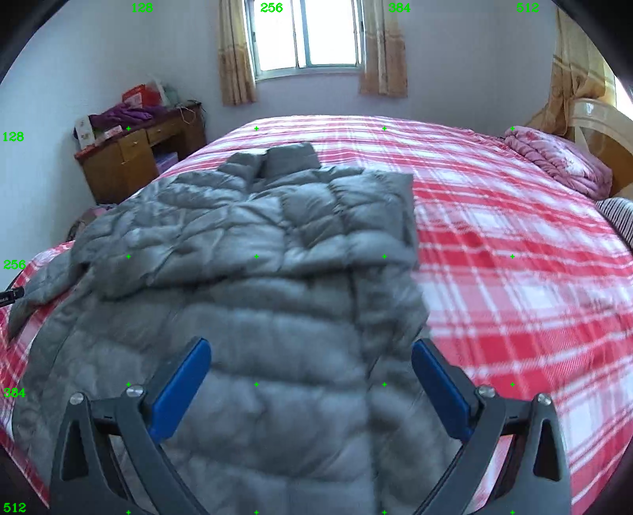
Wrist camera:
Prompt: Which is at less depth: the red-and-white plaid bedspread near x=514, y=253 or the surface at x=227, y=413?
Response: The surface at x=227, y=413

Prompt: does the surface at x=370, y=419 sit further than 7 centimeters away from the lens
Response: Yes

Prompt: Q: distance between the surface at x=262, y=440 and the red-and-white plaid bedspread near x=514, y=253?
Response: About 34.5 centimeters

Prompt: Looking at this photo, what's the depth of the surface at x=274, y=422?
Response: About 13.3 centimeters

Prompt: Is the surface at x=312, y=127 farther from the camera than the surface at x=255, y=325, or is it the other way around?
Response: The surface at x=312, y=127

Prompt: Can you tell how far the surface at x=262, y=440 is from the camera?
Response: About 12.4 centimeters

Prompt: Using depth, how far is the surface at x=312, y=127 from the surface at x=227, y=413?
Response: About 97.6 centimeters

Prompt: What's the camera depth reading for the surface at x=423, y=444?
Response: About 11.0 centimeters

